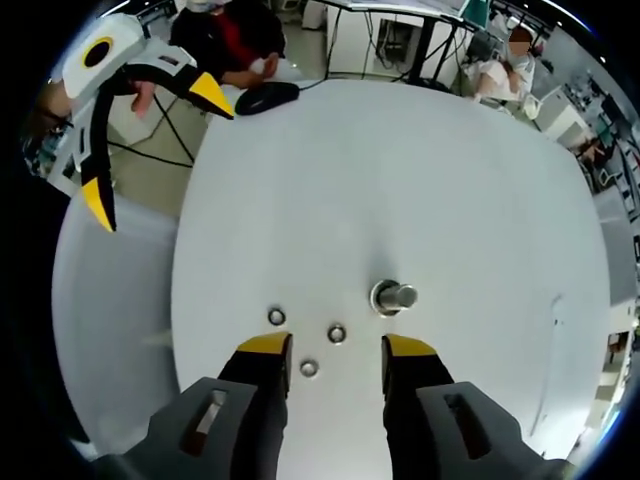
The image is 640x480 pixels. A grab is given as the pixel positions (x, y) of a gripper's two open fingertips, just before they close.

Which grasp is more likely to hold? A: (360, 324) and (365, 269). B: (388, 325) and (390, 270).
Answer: B

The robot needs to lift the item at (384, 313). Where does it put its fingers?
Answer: [[367, 303], [419, 297]]

